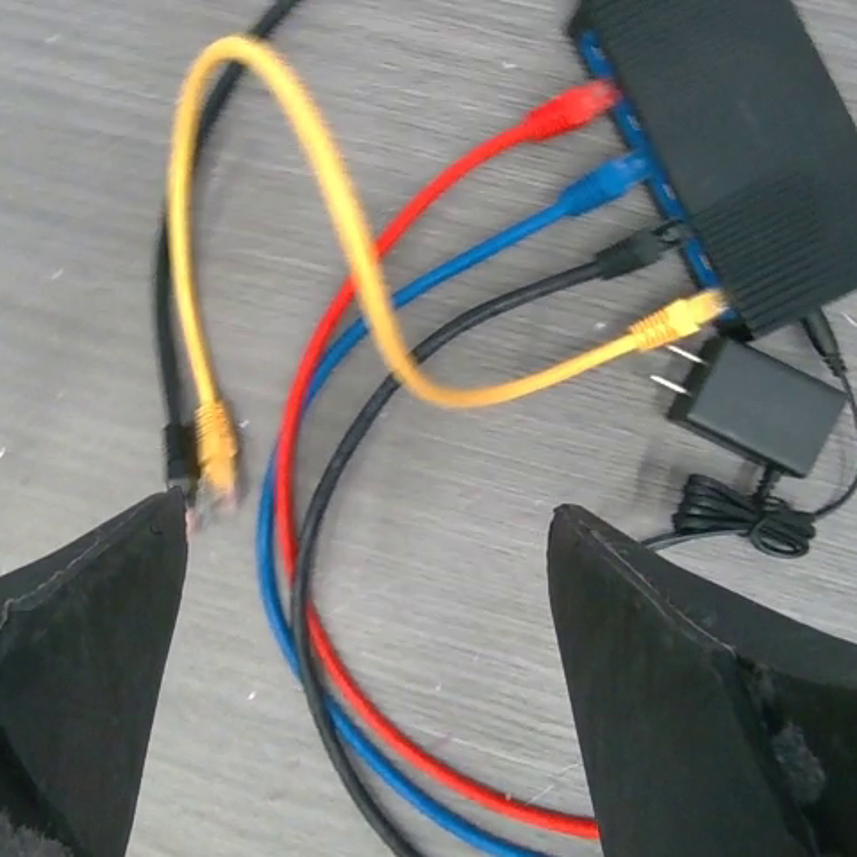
1. What is the remaining forward travel for the fingers to reach the black ribbed plastic network switch at column 745, row 129 in cm?
17 cm
2. Estimate how far the black ribbed plastic network switch at column 745, row 129 sits to the left or right of the gripper tips. (in cm)
13 cm right
